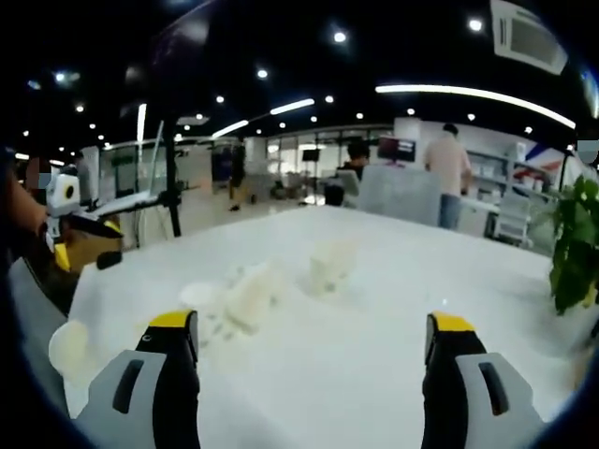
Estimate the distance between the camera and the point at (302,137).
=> Approx. 5734 mm.
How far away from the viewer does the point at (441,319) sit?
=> Approx. 84 mm.
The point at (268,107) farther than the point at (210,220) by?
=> Approx. 621 mm.
